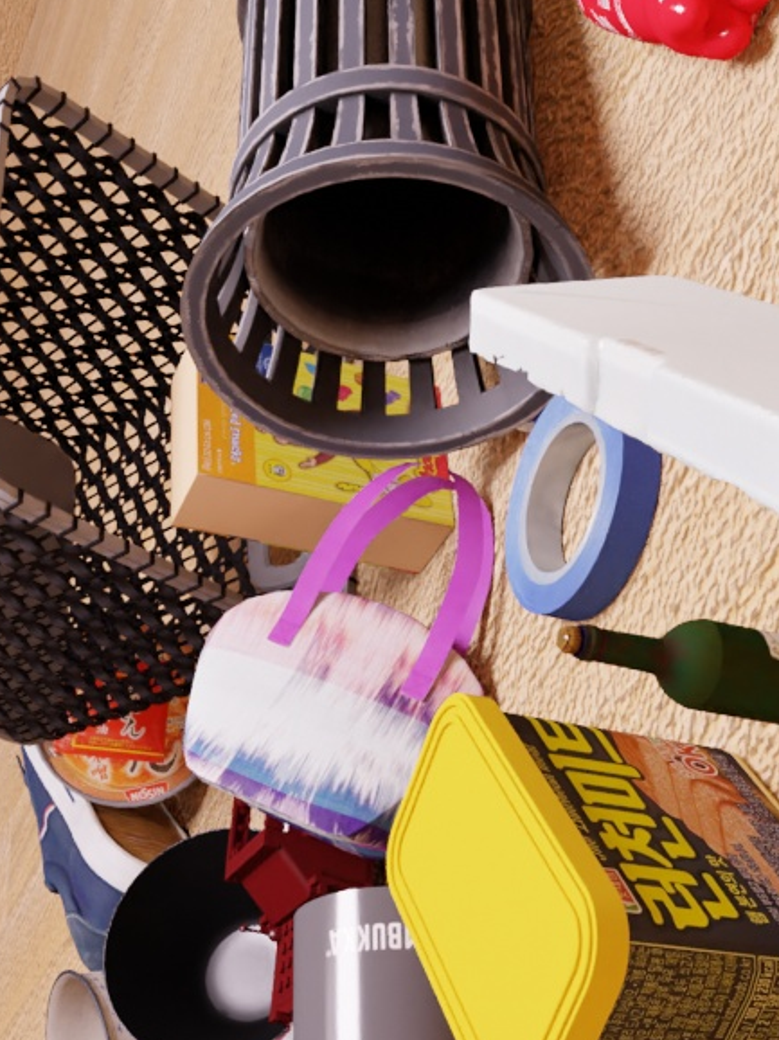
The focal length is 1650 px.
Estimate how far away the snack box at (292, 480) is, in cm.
79.0
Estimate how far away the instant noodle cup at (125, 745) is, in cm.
111.4
